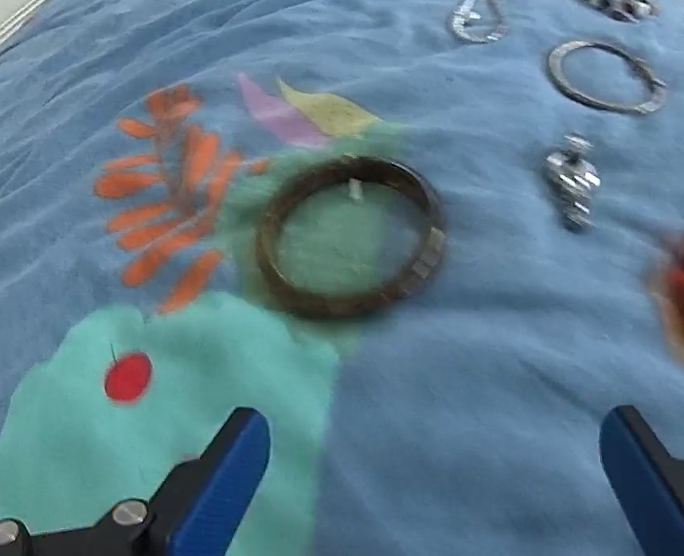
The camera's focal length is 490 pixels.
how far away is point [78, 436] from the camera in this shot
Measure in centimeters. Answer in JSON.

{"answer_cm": 16.3}

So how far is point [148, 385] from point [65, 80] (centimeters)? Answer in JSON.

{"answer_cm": 29.1}

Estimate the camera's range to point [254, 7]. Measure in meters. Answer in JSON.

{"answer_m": 0.313}

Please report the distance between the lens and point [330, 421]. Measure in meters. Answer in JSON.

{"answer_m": 0.152}

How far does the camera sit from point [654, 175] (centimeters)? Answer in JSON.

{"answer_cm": 19.0}

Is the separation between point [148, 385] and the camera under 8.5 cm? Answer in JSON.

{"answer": false}

